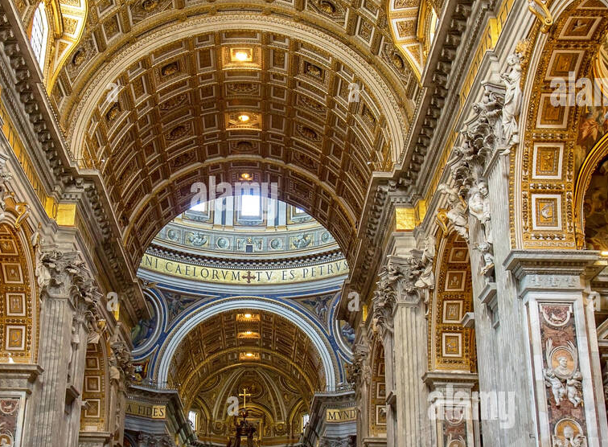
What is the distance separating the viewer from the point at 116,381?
27.7 metres

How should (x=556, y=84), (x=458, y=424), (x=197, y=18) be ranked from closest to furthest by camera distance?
(x=556, y=84), (x=458, y=424), (x=197, y=18)

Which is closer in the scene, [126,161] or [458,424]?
[458,424]

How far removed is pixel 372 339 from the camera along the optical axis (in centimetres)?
2549

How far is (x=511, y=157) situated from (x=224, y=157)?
58.5ft

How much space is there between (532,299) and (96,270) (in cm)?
1482

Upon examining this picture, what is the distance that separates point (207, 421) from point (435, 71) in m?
44.6

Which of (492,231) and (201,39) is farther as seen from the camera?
(201,39)

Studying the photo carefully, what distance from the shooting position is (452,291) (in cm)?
1846

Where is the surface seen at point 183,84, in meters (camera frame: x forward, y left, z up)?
(25.13, 3.57, 4.14)

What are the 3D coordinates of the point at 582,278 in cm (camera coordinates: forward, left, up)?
(1247, -394, -79)

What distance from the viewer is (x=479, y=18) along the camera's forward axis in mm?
14581

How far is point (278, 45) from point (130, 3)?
4.48 meters

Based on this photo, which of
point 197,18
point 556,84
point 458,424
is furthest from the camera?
point 197,18

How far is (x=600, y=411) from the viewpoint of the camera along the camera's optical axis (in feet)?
38.2

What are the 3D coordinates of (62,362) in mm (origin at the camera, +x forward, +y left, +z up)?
(19206, 5553, -3192)

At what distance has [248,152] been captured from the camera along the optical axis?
29.6 meters

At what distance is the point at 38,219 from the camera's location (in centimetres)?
1890

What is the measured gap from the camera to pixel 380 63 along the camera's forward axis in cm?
2212

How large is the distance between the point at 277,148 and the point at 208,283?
60.0 ft

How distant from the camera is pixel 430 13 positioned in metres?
19.0

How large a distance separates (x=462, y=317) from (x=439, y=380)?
1.44 m
